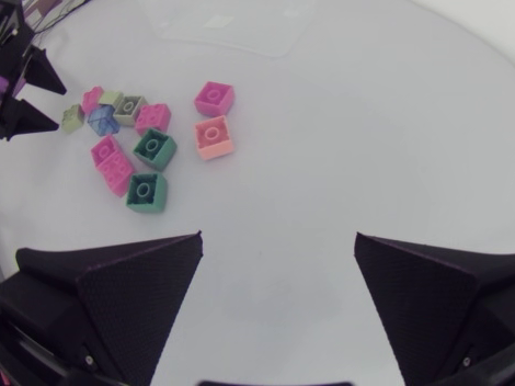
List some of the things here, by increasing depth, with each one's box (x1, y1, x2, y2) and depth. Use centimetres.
- teal toy brick: [126, 172, 168, 213]; 19.5 cm
- pink toy brick: [98, 151, 135, 197]; 20.8 cm
- teal toy brick: [134, 128, 178, 171]; 21.5 cm
- pink toy brick: [91, 134, 122, 168]; 22.5 cm
- blue translucent toy brick: [88, 105, 119, 136]; 23.0 cm
- pink toy brick: [195, 116, 234, 160]; 23.0 cm
- pink toy brick: [135, 104, 171, 136]; 23.5 cm
- teal toy brick: [99, 91, 124, 110]; 23.5 cm
- pink toy brick: [194, 81, 234, 117]; 24.1 cm
- teal toy brick: [114, 95, 147, 126]; 24.1 cm
- teal toy brick: [61, 104, 84, 134]; 24.6 cm
- pink toy brick: [81, 87, 104, 116]; 25.6 cm

